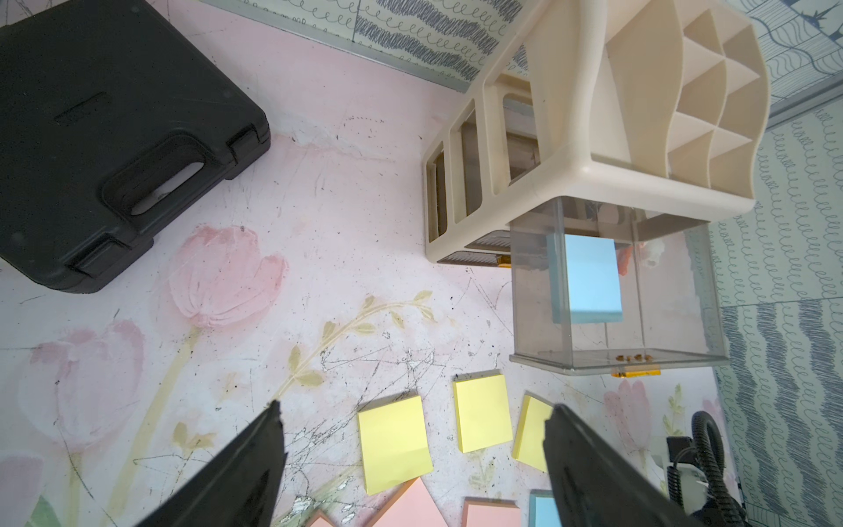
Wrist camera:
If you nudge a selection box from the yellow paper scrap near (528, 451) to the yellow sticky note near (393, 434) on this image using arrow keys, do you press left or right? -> left
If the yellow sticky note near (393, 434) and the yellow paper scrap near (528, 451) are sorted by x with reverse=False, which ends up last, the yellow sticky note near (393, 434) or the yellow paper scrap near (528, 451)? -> the yellow paper scrap
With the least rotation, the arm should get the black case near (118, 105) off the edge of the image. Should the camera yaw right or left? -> right
